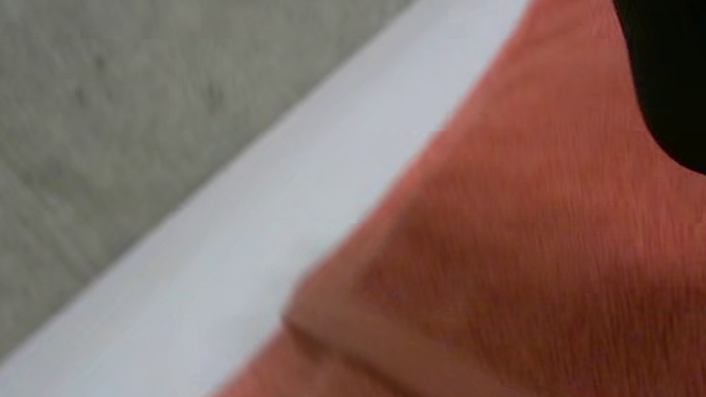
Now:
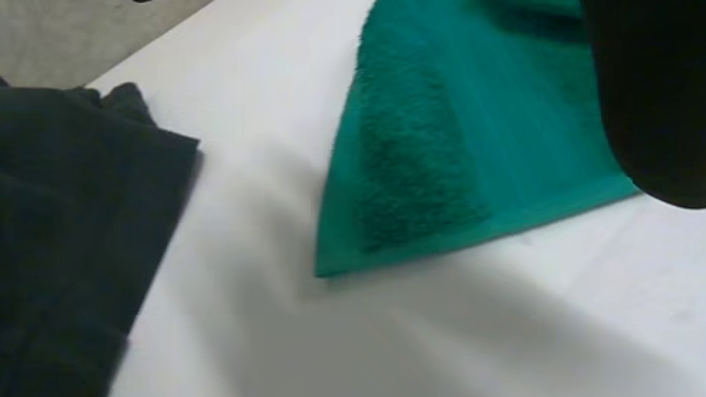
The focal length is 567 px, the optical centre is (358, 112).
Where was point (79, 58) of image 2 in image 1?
out of view
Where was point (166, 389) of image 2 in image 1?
out of view
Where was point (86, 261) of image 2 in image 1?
out of view
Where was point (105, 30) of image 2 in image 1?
out of view
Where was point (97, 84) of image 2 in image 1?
out of view
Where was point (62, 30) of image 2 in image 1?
out of view
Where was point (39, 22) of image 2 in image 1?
out of view
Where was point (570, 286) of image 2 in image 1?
out of view
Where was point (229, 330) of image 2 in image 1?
out of view
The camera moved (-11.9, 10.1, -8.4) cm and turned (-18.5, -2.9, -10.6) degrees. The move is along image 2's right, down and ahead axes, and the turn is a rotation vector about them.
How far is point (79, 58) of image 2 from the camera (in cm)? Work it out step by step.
Match in image 1: out of view, so can't triangulate
Depth ~ 57.5 cm
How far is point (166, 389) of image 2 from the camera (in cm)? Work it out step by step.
Match in image 1: out of view, so can't triangulate
Depth ~ 19.6 cm
